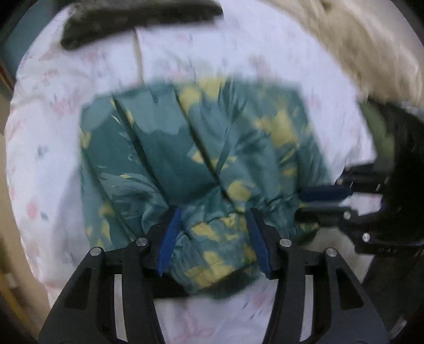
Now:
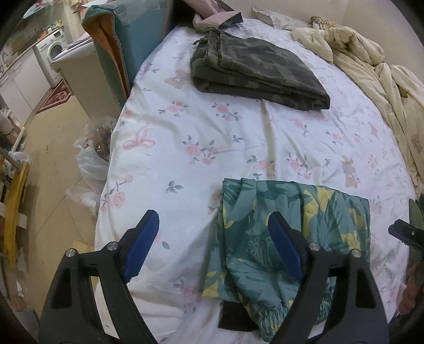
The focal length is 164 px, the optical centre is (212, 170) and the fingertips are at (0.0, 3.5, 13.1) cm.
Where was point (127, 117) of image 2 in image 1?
[11, 113]
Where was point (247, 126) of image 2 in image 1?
[114, 58]
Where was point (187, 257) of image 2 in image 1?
[63, 219]
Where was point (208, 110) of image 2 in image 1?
[76, 63]
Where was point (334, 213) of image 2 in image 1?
[232, 99]
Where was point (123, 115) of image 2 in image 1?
[9, 112]
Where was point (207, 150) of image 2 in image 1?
[73, 101]
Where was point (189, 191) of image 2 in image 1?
[56, 149]
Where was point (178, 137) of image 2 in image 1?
[46, 102]
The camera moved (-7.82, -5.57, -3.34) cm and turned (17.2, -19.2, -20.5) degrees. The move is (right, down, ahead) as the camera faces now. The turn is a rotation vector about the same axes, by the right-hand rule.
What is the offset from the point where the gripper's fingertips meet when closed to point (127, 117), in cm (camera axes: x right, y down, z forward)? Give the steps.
Match in image 1: (11, 113)
Lens distortion: too large to triangulate
Depth by eye ≈ 23.8 cm
Right of the camera ≈ -14.4 cm
Down from the camera ≈ -8.8 cm
From the fingertips = (right, down, depth) − fingertips = (-14.4, -8.8, 23.8) − (0.0, 3.5, 13.1) = (-14.4, -12.3, 10.7) cm
Is that point where the fingertips would close? no
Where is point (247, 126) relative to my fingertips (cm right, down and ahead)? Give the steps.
Match in image 1: (114, 58)
Lens distortion: too large to triangulate
Depth by eye ≈ 26.8 cm
Right of the camera ≈ 5.9 cm
Down from the camera ≈ -7.4 cm
From the fingertips = (right, down, depth) − fingertips = (5.9, -7.4, 26.8) − (0.0, 3.5, 13.1) = (5.9, -10.9, 13.7) cm
Is that point where the fingertips would close? no
